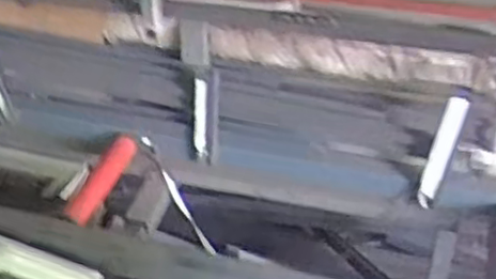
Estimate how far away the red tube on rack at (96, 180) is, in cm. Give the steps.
Edges: (132, 137), (72, 221)
Actual size ≈ 17.7 cm
Apparent size = √((132 − 72)² + (221 − 137)²) = 103 px
Focal length ≈ 750 px
Depth = focal length × actual size / apparent size = 750 × 17.7 / 103 = 128.9 cm
